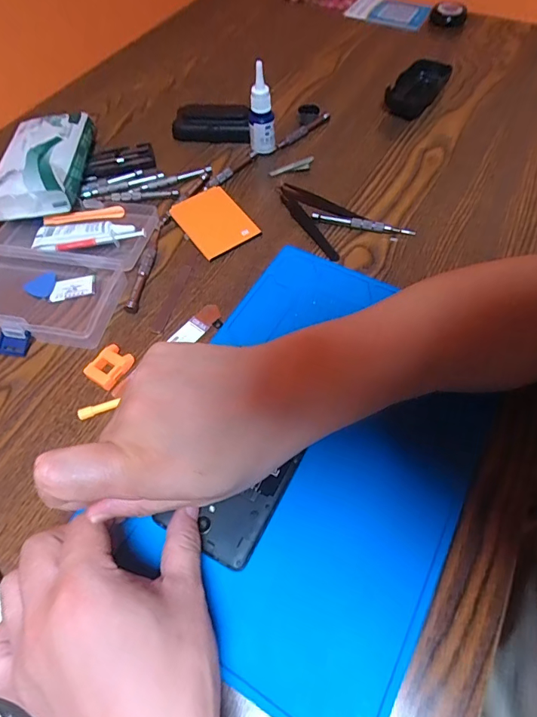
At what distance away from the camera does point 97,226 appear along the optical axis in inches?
16.77

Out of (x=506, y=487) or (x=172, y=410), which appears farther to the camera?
(x=506, y=487)

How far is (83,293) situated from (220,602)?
293 millimetres

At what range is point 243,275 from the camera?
416mm

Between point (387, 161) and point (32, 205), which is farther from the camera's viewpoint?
point (387, 161)

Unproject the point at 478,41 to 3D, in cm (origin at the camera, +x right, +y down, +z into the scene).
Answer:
(30.5, -46.1, 60.8)

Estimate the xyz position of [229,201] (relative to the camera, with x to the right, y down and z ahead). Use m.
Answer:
(-0.041, -0.167, 0.454)

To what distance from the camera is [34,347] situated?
14.94 inches

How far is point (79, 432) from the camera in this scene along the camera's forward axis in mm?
337

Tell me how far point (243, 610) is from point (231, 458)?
123 millimetres

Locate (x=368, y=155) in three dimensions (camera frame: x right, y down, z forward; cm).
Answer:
(12.0, -24.5, 50.8)

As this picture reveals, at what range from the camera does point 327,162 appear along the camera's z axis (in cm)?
49.6

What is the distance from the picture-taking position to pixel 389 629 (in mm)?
265

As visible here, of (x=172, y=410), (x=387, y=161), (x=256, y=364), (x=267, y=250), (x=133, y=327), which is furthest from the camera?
(x=387, y=161)

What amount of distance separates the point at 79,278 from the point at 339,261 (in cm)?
25.3

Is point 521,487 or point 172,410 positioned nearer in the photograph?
point 172,410

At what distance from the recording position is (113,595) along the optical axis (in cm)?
20.8

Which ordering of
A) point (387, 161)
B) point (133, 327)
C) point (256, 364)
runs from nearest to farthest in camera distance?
point (256, 364)
point (133, 327)
point (387, 161)

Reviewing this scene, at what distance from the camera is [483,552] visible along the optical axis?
0.28 metres

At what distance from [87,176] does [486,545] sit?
0.54 meters

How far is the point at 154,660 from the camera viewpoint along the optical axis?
201 mm

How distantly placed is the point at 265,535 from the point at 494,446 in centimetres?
17.5

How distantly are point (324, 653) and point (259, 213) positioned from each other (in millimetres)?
394
